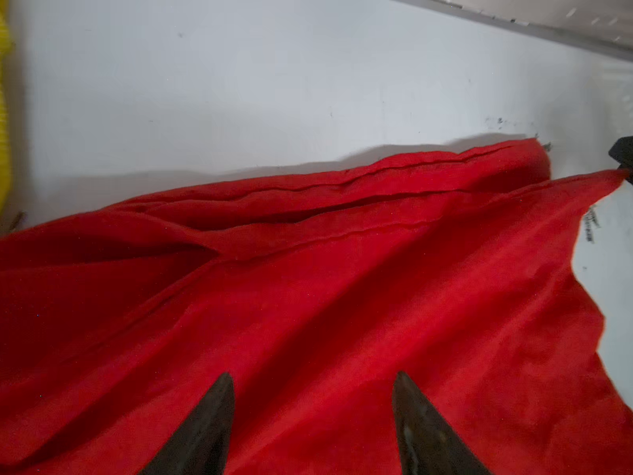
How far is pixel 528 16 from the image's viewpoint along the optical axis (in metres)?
0.357

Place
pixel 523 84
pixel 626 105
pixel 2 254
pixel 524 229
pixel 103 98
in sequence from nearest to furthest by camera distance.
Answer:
1. pixel 2 254
2. pixel 103 98
3. pixel 524 229
4. pixel 523 84
5. pixel 626 105

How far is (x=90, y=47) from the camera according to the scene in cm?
18.9

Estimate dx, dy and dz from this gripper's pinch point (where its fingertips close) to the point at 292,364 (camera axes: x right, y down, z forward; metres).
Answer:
(-0.013, 0.028, 0.080)

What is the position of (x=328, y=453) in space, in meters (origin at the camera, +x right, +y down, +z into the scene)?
(0.008, 0.132, 0.177)

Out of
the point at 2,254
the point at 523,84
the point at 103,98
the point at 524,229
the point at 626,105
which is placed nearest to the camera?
the point at 2,254

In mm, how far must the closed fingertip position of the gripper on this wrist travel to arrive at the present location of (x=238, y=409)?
96

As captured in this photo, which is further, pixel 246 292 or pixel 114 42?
pixel 114 42

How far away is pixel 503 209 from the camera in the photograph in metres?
0.232

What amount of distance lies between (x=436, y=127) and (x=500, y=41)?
0.160m

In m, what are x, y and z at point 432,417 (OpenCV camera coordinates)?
(0.031, 0.045, 0.073)

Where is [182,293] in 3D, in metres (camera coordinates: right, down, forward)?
(-0.080, 0.031, 0.159)

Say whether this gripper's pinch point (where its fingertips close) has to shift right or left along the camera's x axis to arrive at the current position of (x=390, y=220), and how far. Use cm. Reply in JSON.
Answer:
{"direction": "right", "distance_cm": 6.1}

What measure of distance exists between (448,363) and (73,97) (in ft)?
1.065

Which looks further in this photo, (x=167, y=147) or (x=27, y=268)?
(x=167, y=147)

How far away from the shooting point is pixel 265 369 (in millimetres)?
173

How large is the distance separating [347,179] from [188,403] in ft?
0.585

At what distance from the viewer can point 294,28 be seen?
9.44 inches

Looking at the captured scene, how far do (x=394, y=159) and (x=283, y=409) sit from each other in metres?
0.197

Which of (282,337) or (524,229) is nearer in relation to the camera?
(282,337)

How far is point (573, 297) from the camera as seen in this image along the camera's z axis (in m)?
0.256

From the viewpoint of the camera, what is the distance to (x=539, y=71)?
32.7cm

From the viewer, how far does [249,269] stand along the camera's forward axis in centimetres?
17.2

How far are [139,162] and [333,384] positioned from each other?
0.636ft

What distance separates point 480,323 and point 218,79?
0.281 metres

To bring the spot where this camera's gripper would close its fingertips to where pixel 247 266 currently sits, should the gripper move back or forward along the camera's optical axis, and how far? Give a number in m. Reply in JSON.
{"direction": "forward", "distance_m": 0.077}

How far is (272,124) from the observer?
21.9cm
